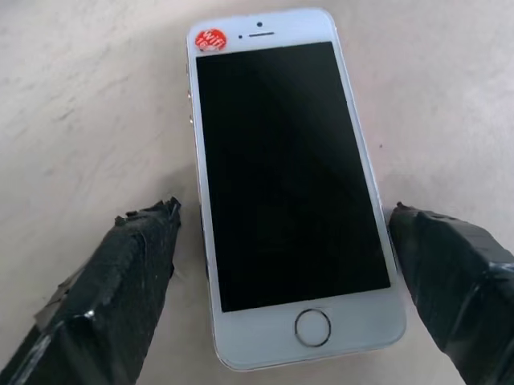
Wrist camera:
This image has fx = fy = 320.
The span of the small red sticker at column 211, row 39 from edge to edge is 1cm.
